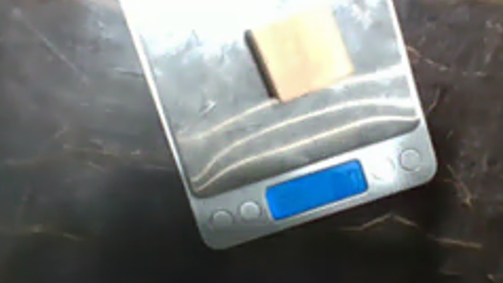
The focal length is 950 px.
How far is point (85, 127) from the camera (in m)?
0.402
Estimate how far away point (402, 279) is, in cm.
42.7
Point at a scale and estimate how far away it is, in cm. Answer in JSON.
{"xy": [256, 1], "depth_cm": 39.0}
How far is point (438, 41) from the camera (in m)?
0.406
